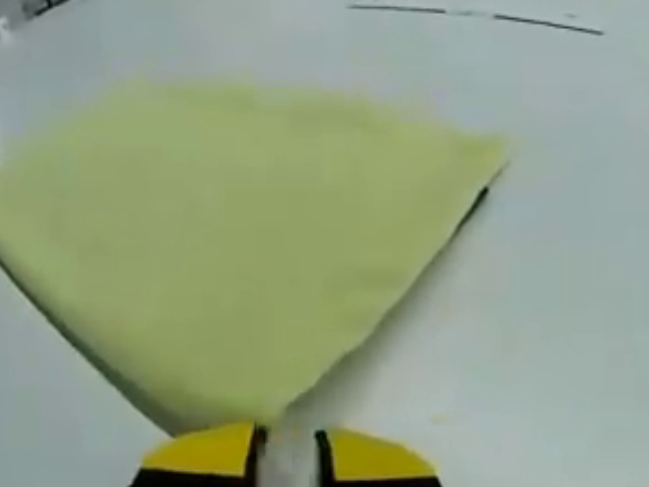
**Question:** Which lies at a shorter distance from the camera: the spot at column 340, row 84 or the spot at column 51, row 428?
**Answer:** The spot at column 51, row 428 is closer to the camera.

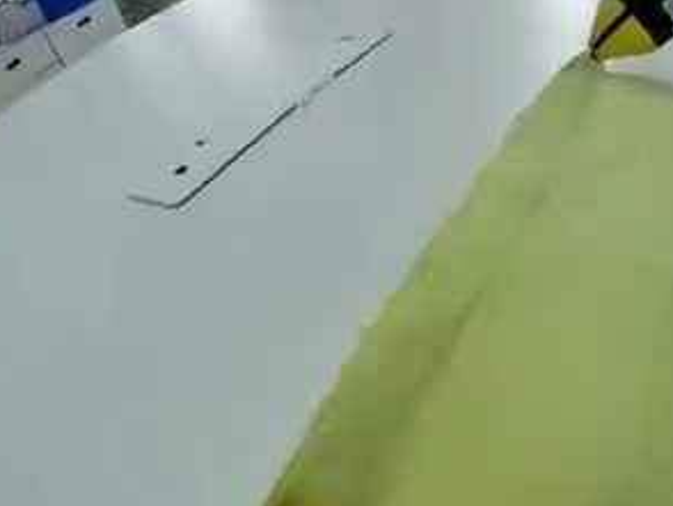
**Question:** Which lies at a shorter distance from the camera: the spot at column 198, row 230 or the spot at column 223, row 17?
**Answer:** The spot at column 198, row 230 is closer to the camera.

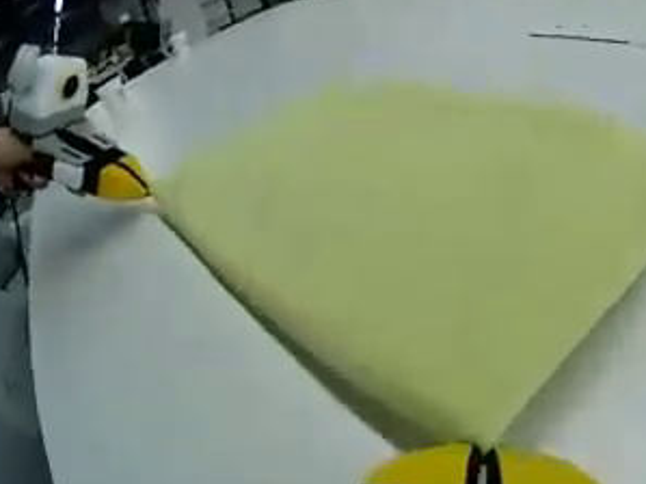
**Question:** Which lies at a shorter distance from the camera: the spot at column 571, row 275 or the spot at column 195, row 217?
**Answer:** The spot at column 571, row 275 is closer to the camera.

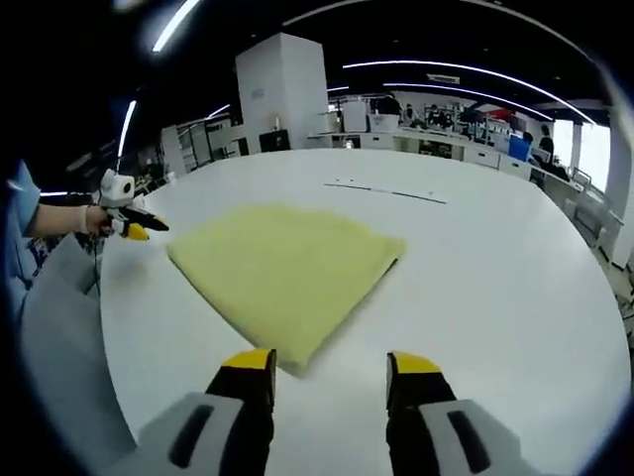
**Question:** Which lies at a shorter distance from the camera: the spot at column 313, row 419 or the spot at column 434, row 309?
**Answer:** The spot at column 313, row 419 is closer to the camera.

